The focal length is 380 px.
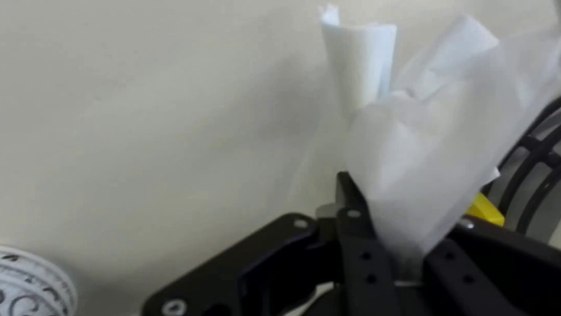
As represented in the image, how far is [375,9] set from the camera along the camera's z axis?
7.36 inches

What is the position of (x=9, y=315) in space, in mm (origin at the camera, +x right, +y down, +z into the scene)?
(-153, 89, 217)

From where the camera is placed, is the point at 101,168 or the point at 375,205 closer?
the point at 375,205

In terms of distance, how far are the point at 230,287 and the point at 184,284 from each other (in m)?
0.011

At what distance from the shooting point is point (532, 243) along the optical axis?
109mm

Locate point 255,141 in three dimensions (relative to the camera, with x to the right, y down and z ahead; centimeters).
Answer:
(-1.4, -1.0, 21.8)

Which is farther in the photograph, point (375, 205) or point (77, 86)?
point (77, 86)

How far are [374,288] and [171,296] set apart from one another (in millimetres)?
47

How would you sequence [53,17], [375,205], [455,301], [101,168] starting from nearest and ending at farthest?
[455,301], [375,205], [53,17], [101,168]

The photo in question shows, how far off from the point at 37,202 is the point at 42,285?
53 millimetres

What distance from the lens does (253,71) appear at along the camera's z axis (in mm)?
196

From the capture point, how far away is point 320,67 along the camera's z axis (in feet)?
0.655

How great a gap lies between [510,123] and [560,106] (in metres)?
0.132

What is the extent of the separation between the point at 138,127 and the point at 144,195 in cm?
4.6

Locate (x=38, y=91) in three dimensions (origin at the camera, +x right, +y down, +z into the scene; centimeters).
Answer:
(-11.9, -3.3, 18.9)

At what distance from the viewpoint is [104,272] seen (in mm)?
257

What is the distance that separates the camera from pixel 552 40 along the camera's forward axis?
12.2cm

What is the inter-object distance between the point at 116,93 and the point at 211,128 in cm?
5.0

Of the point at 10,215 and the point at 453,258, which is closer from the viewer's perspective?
the point at 453,258

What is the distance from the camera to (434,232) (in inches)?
4.44

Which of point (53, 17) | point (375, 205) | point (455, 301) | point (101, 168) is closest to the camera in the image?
point (455, 301)

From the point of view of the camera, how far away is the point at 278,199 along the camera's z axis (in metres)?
0.243

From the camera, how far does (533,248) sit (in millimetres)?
107
